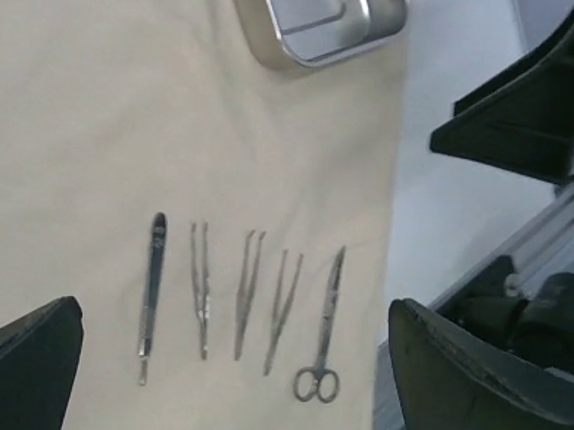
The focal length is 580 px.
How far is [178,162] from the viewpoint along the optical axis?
1.357 feet

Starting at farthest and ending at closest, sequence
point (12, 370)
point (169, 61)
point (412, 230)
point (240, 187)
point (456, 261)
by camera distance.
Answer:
point (456, 261), point (412, 230), point (240, 187), point (169, 61), point (12, 370)

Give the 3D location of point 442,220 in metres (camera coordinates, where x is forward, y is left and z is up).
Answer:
(0.608, -0.160, -0.006)

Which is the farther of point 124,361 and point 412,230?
point 412,230

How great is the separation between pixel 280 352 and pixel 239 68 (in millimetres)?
227

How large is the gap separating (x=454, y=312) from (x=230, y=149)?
12.40 inches

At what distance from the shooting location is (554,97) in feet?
1.027

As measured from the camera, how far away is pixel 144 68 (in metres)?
0.399

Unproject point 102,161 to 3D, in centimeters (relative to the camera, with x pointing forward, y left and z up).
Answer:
(37.8, 12.2, 3.5)

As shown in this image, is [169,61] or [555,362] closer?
[169,61]

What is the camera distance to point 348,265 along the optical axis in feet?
1.696

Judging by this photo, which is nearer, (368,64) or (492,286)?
(368,64)

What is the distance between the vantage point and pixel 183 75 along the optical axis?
0.417m

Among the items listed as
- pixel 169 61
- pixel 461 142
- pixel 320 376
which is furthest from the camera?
pixel 320 376

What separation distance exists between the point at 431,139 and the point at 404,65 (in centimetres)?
23.9

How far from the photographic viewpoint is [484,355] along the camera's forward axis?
102 mm

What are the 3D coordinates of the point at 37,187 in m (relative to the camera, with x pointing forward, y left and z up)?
(0.351, 0.155, 0.017)

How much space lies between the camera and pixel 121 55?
388mm

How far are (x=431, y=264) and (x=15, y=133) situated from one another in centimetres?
41.4

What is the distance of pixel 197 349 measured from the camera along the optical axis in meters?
0.420

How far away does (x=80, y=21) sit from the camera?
0.371m

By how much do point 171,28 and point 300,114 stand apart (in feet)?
0.422

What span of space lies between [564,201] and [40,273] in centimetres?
66.8
